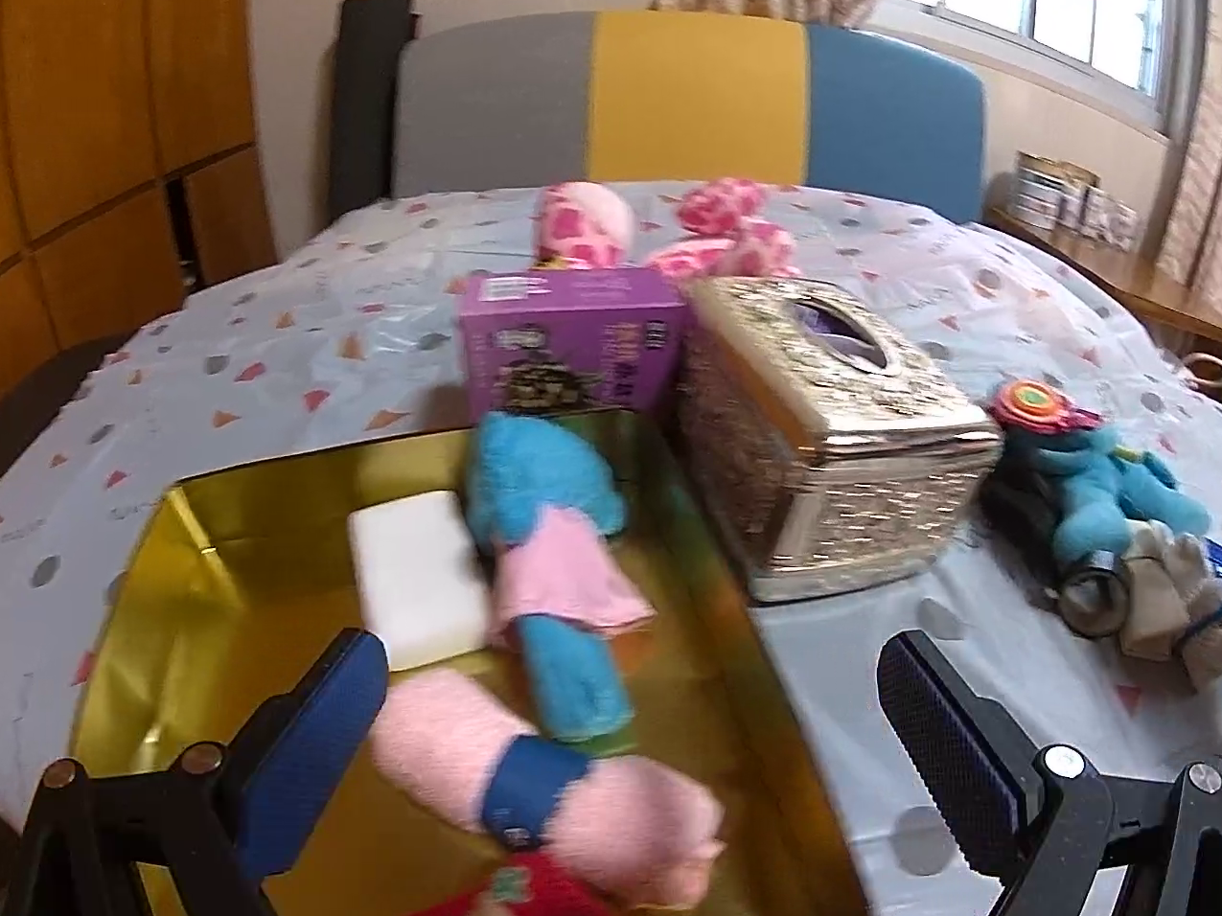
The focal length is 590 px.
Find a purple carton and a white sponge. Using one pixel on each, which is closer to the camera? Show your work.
Purple carton: pixel (575, 347), depth ≈ 31.0 cm
White sponge: pixel (417, 577), depth ≈ 25.6 cm
Comparison: 25.6 < 31.0
Closer to the camera: white sponge
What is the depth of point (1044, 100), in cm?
100.5
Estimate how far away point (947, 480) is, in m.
0.24
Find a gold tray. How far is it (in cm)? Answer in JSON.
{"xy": [187, 558], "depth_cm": 26.5}
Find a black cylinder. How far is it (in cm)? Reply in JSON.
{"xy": [1093, 606], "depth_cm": 25.5}
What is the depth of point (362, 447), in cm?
28.9
